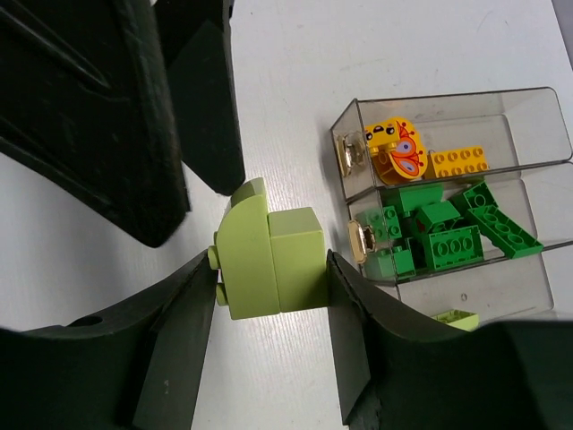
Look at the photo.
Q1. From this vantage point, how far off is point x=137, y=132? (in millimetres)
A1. Approximately 74mm

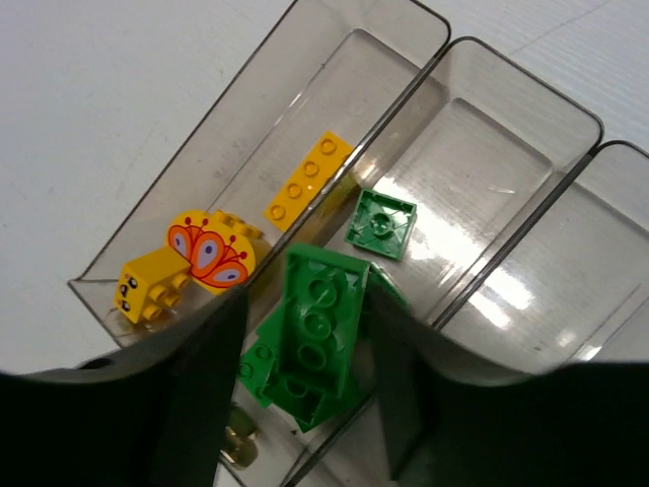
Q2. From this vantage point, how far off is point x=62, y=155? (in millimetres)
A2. Approximately 308mm

